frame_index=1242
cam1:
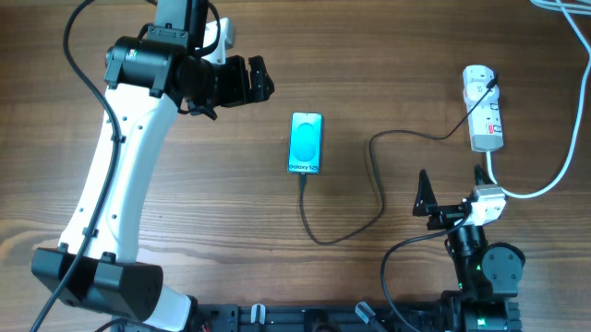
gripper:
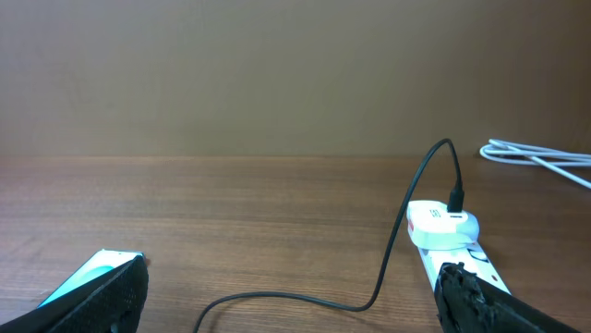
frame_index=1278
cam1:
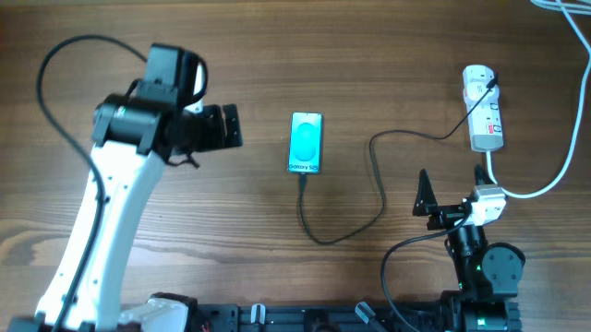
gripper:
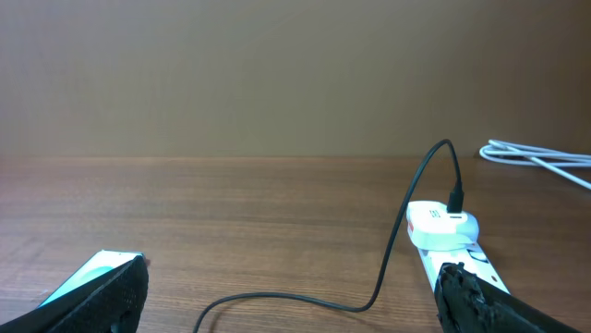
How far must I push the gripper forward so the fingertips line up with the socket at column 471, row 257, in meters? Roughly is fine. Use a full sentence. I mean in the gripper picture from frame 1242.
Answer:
Along where the gripper points, the separation between its tips and the socket at column 471, row 257 is 0.18m.
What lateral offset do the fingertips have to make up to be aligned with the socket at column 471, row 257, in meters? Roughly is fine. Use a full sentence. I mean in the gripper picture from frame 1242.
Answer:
The lateral move that lines the hand up with the socket at column 471, row 257 is 0.19m to the right.
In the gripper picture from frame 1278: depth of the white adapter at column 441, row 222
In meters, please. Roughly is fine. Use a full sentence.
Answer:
The distance between the lens and the white adapter at column 441, row 222 is 0.33m.
